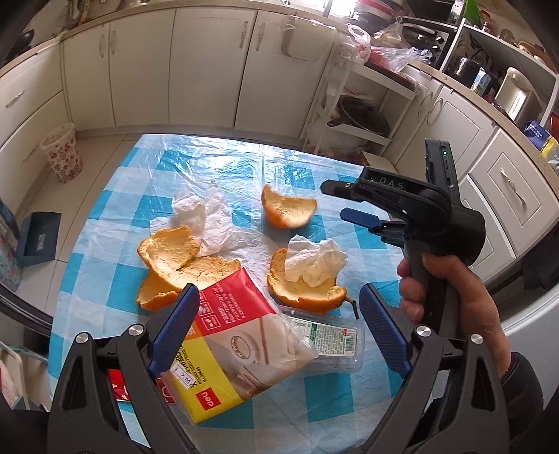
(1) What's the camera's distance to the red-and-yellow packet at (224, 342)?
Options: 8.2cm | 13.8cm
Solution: 13.8cm
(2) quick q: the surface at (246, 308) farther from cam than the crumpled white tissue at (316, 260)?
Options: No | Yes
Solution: No
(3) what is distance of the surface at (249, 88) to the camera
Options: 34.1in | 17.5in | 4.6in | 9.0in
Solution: 34.1in
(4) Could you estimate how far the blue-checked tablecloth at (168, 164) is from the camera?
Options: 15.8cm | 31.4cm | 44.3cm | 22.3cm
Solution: 31.4cm
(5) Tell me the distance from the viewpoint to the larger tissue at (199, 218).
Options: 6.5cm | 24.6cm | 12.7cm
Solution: 24.6cm
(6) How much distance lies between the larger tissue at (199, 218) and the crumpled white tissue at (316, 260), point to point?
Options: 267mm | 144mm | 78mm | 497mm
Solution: 144mm
